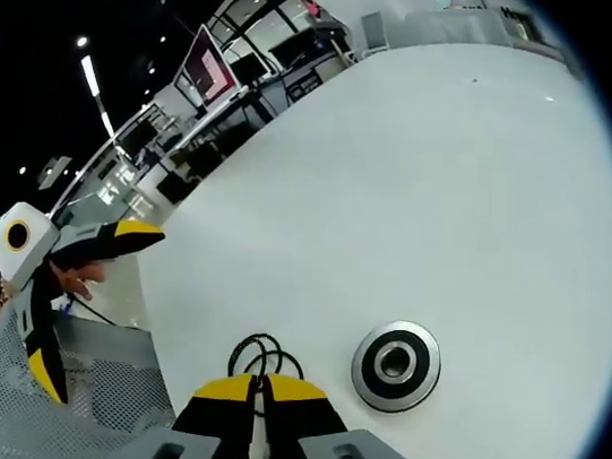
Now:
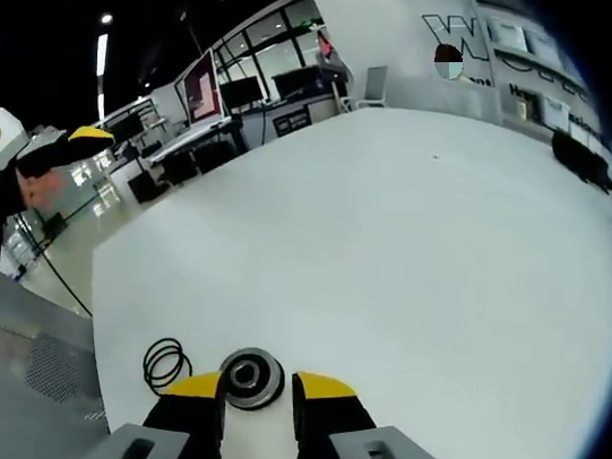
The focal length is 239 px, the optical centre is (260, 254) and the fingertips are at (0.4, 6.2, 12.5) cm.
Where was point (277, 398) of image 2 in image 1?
[432, 391]
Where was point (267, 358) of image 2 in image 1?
[421, 335]
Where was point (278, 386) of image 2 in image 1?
[438, 372]
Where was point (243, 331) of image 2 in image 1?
[344, 311]
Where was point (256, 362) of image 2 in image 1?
[408, 342]
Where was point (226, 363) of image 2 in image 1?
[363, 350]
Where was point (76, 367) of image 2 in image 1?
[141, 391]
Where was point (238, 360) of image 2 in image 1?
[381, 342]
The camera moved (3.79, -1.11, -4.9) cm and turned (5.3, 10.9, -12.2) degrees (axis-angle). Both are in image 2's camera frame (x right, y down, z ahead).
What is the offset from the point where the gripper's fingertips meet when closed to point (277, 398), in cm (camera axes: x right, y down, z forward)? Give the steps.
In image 1: (432, 391)
Lens distortion: too large to triangulate
Estimated depth ~ 13.5 cm
Right of the camera ~ 1.1 cm
Down from the camera ~ 9.4 cm
From the fingertips = (right, down, depth) - fingertips = (1.1, 9.4, 13.5) - (0.4, 6.2, 12.5) = (0.7, 3.2, 1.0) cm
Would closing now pinch that exact spot? no
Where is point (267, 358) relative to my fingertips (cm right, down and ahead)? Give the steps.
In image 1: (421, 335)
Lens distortion: too large to triangulate
Estimated depth ~ 14.3 cm
Right of the camera ~ 0.5 cm
Down from the camera ~ 6.7 cm
From the fingertips = (right, down, depth) - fingertips = (0.5, 6.7, 14.3) - (0.4, 6.2, 12.5) = (0.1, 0.5, 1.8) cm
Would closing now pinch that exact spot? no
